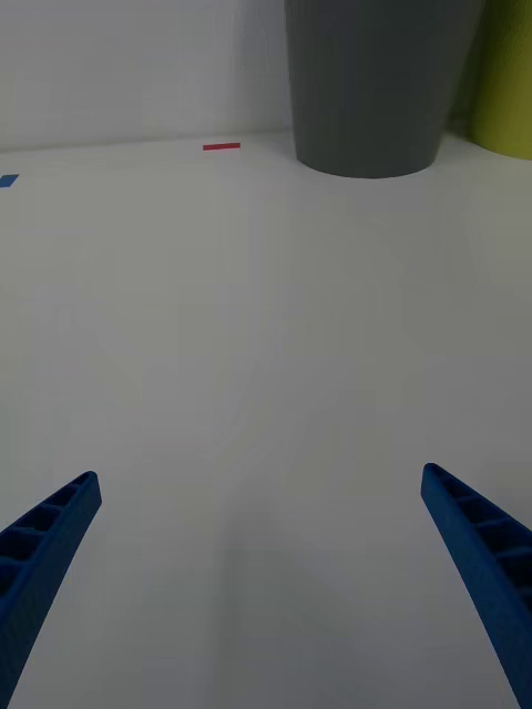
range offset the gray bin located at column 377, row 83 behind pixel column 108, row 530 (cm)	20
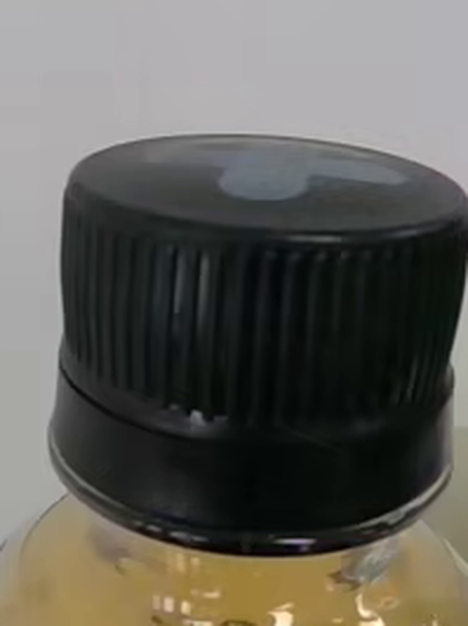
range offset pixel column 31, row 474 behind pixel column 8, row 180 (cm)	5
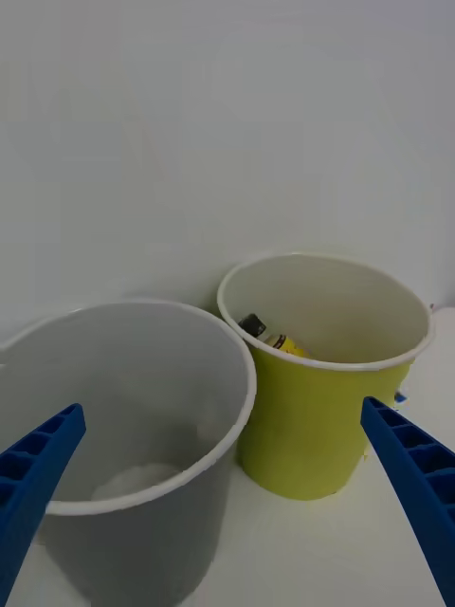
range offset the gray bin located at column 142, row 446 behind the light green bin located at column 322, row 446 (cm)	8
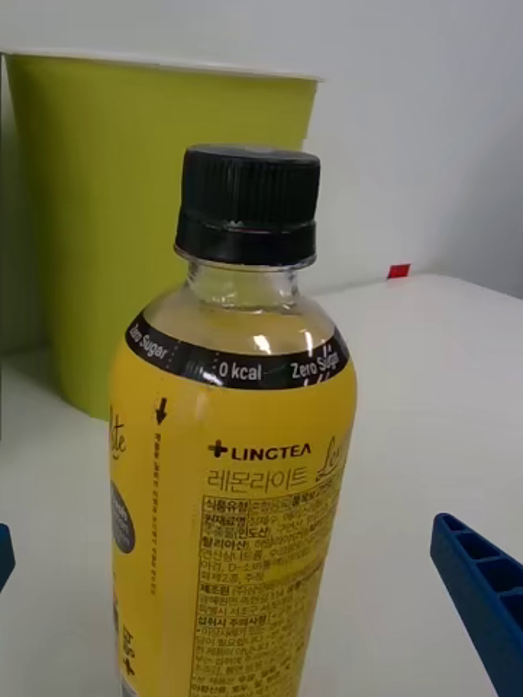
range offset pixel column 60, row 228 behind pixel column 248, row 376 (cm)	23
